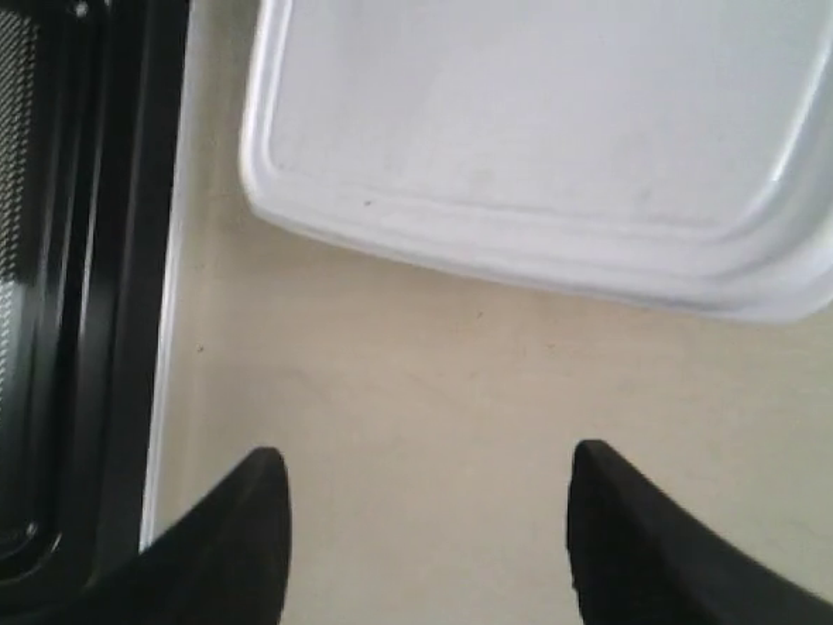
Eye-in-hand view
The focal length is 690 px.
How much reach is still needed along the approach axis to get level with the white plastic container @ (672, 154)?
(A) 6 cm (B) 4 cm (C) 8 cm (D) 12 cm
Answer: B
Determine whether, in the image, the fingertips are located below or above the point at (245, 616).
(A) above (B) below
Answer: A
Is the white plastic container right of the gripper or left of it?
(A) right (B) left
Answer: A
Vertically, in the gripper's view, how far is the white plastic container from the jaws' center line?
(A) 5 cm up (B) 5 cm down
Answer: A
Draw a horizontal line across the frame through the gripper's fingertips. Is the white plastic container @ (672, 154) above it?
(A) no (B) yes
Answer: B
